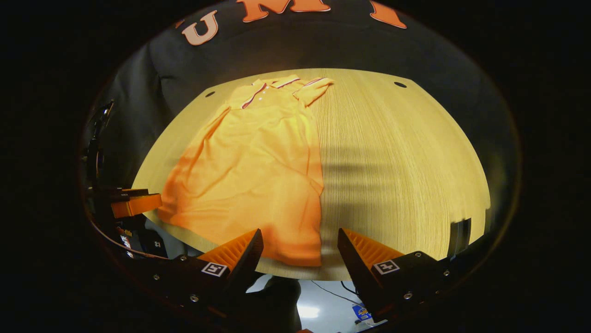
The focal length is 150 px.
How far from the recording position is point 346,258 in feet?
0.365

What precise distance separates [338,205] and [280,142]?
0.487 ft

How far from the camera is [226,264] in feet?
0.255

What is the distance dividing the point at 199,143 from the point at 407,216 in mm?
402

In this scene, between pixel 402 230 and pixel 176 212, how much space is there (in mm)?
361

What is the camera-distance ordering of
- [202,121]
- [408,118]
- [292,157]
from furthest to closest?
[202,121], [408,118], [292,157]

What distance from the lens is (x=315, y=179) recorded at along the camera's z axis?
204 millimetres

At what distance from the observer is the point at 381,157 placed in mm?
211

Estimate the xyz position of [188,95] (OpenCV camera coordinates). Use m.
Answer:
(-0.651, -0.521, 0.608)

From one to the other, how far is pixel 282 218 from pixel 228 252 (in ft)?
0.291

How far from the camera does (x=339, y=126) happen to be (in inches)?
10.29

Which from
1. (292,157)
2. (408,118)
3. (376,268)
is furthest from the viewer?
(408,118)

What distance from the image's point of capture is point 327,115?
0.284 metres

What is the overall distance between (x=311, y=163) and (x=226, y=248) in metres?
0.169

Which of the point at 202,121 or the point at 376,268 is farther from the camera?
the point at 202,121

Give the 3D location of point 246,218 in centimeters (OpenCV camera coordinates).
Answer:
(-6.6, 7.2, 18.0)

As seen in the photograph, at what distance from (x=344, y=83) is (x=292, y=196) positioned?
16.89 inches

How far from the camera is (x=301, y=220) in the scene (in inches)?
6.73

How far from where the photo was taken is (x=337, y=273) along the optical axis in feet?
0.433

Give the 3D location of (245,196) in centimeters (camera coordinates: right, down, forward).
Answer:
(-7.1, 4.1, 19.9)

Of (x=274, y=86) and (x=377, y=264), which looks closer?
(x=377, y=264)

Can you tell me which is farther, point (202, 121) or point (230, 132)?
point (202, 121)

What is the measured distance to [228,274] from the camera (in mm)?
64
